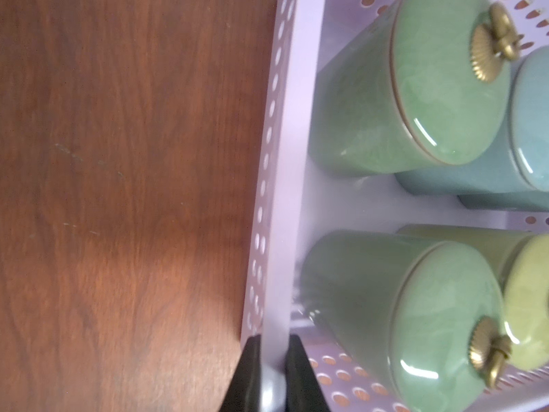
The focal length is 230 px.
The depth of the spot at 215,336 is 15 cm.
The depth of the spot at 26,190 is 11 cm.
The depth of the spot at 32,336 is 12 cm.
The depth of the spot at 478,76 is 10 cm.
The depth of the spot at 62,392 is 12 cm.
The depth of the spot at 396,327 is 10 cm.
